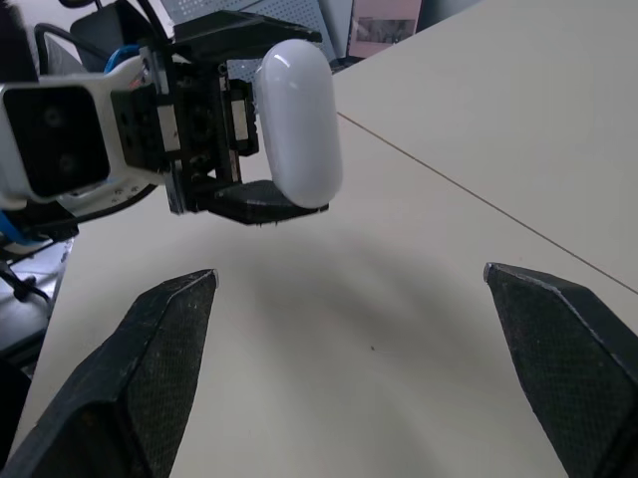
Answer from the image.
which is nearer, the case at (297, 121) or the spot at (65, 333) Answer: case at (297, 121)
How far is the spot at (538, 353) from where the picture was taken in meters? Answer: 0.079
what is distance of the spot at (397, 288) to the camera
In meters, please. Answer: 0.261
What's the range from the camera to the spot at (214, 21) in meters? Answer: 0.150
